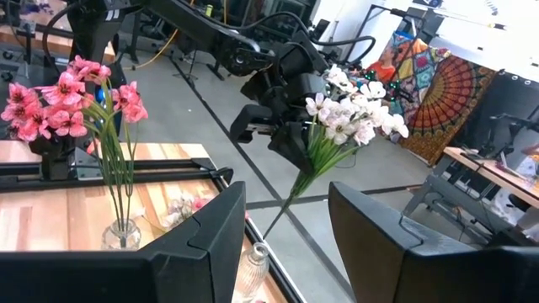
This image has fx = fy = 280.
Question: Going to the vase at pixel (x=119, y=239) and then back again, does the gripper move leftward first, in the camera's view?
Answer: yes

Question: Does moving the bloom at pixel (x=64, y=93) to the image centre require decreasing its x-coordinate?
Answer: no

